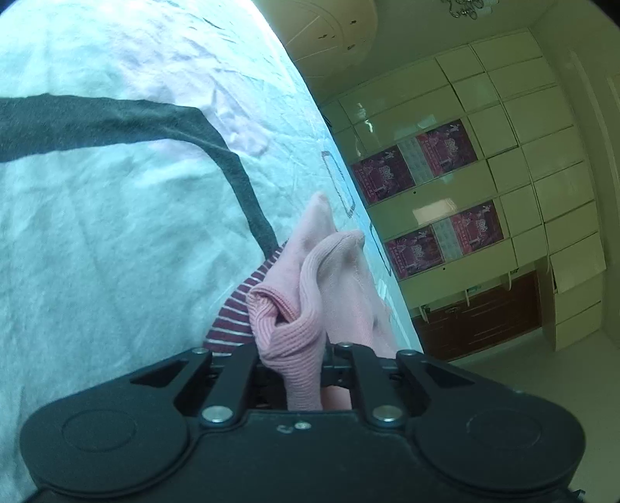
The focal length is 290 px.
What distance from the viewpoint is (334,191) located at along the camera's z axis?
0.379 metres

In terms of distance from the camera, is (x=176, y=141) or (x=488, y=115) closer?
(x=176, y=141)

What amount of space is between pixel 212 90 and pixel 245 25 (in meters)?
0.239

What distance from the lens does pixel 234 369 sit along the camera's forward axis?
0.271ft

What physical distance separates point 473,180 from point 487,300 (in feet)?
4.995

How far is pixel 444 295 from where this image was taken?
265.5cm

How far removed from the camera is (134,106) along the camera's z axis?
0.100 metres

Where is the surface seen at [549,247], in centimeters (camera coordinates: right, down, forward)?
(240.5, -15.6, 203.2)

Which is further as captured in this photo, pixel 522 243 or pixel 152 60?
pixel 522 243

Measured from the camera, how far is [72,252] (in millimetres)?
64

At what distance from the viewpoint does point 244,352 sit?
9.6 cm

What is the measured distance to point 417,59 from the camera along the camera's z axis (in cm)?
187.3

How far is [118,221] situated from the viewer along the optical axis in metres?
0.083

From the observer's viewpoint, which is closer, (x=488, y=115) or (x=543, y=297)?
(x=488, y=115)

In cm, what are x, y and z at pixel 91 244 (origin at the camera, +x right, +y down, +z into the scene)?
(-6.5, -0.6, 7.1)

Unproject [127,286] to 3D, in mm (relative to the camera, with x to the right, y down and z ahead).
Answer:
(-56, 8, 79)

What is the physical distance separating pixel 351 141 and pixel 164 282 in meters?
2.590

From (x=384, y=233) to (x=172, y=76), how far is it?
2623 millimetres

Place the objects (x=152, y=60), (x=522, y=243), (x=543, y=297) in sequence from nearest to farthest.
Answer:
1. (x=152, y=60)
2. (x=522, y=243)
3. (x=543, y=297)

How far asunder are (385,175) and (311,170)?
232.1 cm

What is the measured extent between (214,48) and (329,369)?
0.838ft

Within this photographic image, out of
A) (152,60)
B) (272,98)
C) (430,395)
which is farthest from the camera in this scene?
(272,98)

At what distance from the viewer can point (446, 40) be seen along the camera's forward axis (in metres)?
1.542
